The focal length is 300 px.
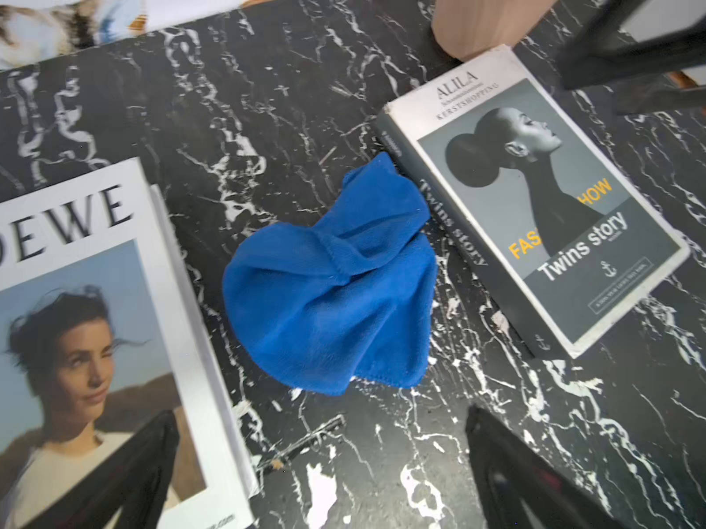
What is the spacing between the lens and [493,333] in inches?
11.56

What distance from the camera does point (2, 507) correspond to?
0.156 m

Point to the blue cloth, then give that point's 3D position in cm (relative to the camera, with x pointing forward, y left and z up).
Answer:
[332,293], at (24.2, 1.8, -2.2)

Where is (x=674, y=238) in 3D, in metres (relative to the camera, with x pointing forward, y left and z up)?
(0.310, -0.305, 0.024)

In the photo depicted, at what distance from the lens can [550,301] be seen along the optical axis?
0.884ft

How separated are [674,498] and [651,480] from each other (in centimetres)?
2.2

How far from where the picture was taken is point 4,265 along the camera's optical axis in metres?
0.188

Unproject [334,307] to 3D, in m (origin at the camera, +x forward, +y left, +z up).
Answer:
(0.235, 0.016, -0.032)

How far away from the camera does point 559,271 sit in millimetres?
279

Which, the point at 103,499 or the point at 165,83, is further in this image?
the point at 165,83

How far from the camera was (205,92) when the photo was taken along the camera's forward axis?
11.99 inches

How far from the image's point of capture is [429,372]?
27.3 centimetres

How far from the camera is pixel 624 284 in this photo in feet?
0.942

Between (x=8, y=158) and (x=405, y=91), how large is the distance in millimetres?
410

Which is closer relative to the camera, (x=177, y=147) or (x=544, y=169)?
(x=177, y=147)

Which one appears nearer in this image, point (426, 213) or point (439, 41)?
point (426, 213)

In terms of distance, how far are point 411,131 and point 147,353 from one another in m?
0.284
